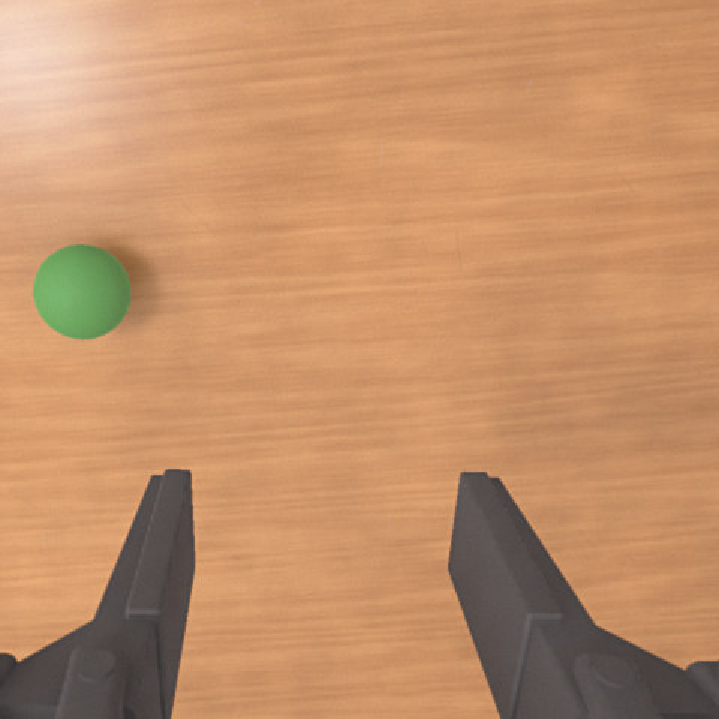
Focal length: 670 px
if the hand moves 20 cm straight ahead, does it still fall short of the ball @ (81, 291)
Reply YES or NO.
NO
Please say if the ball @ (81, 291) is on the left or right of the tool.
left
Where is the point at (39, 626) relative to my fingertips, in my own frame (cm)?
14.9 cm left, 22.5 cm down and 19.9 cm forward
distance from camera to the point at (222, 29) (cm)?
about 28.3 cm
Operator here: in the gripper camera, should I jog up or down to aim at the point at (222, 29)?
up
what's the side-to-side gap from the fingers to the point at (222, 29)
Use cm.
3.2 cm left
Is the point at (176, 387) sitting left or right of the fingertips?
left
